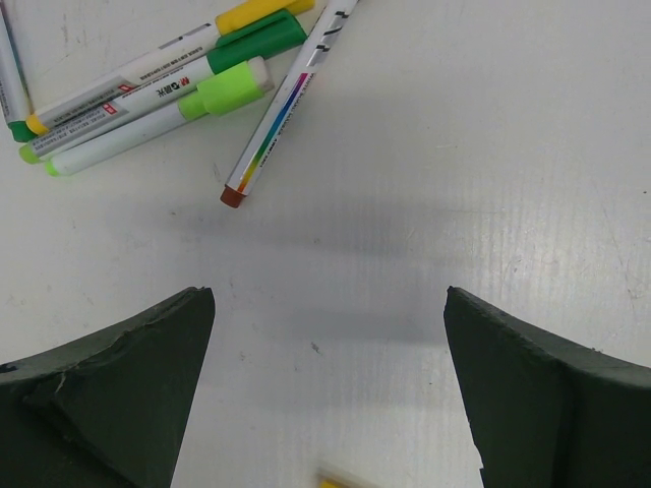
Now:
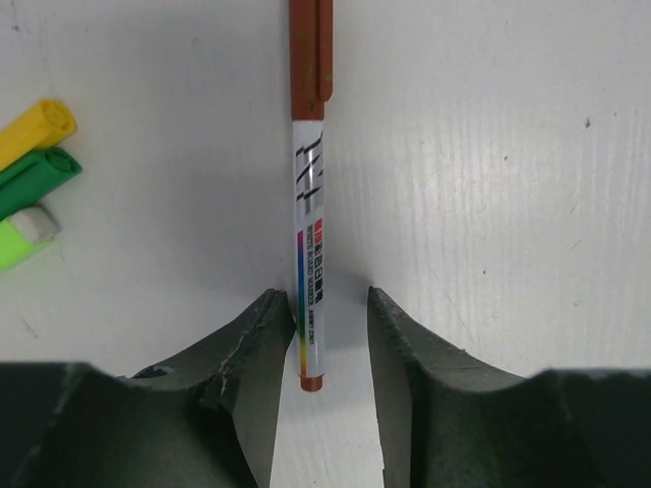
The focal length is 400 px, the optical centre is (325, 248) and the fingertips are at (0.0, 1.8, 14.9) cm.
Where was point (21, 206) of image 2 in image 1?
[259, 54]
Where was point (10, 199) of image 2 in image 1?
[255, 46]
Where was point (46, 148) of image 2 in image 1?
[292, 13]
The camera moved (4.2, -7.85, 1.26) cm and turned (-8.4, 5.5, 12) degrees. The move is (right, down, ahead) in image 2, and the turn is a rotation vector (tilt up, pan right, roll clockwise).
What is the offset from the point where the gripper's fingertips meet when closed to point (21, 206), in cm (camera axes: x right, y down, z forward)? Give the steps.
In image 1: (259, 54)
Lens distortion: small
Without the rotation = (259, 54) rotated by (8.4, -5.5, -12) degrees = (161, -6)
Parallax in y = -6 - 206 = -212 px
Pixels from centre = -6 - 248 = -254 px
Depth = (focal length · move down - pixels from centre · move ahead) / parallax = (400 · (-7.85) - (-254) · 1.26) / (-212) = (-3140 - (-320.04)) / (-212) = -2819.96 / (-212) = 13.3 cm
Right of the camera ≈ -10.3 cm
Down from the camera ≈ -1.4 cm
From the fingertips = (right, down, depth) - fingertips = (-10.3, -1.4, 13.3) - (0.0, 1.8, 14.9) = (-10.3, -3.2, -1.6) cm
Between the fingers? no
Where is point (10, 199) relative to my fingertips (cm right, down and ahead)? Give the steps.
In image 1: (255, 46)
Lens distortion: small
Without the rotation = (255, 46) rotated by (8.4, -5.5, -12) degrees = (154, -15)
Parallax in y = -15 - 199 = -214 px
Pixels from centre = -15 - 248 = -263 px
Depth = (focal length · move down - pixels from centre · move ahead) / parallax = (400 · (-7.85) - (-263) · 1.26) / (-214) = (-3140 - (-331.38)) / (-214) = -2808.62 / (-214) = 13.1 cm
Right of the camera ≈ -10.5 cm
Down from the camera ≈ -1.6 cm
From the fingertips = (right, down, depth) - fingertips = (-10.5, -1.6, 13.1) - (0.0, 1.8, 14.9) = (-10.5, -3.4, -1.8) cm
Between the fingers? no
